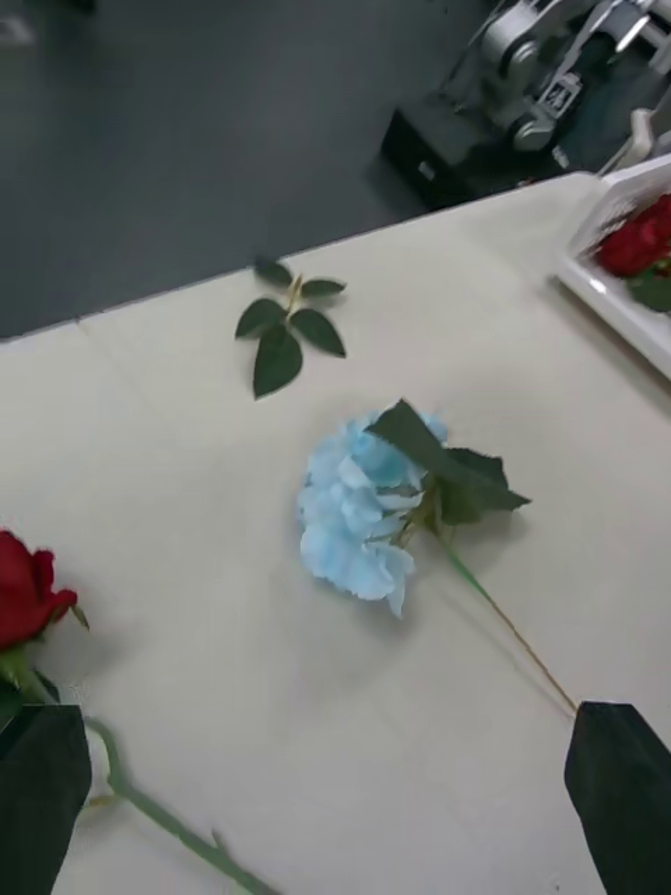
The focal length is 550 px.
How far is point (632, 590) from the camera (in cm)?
44.9
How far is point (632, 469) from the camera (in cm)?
53.2
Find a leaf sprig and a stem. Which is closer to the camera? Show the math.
Leaf sprig: at (278, 358), depth ≈ 44.8 cm
Stem: at (457, 564), depth ≈ 40.4 cm
Comparison: 40.4 < 44.8
Closer to the camera: stem
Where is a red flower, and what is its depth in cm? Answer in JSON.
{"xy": [27, 589], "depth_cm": 25.5}
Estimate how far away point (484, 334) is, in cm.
56.7
